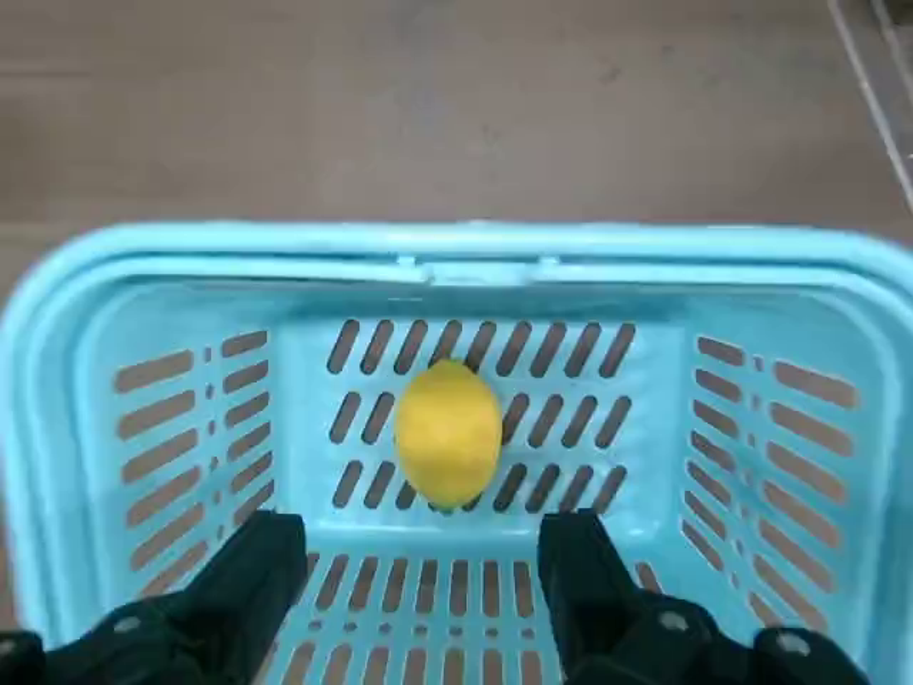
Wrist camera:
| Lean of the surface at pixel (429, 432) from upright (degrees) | 73 |
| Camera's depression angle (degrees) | 80 |
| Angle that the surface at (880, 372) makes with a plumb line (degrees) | 11 |
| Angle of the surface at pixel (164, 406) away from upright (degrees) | 3 |
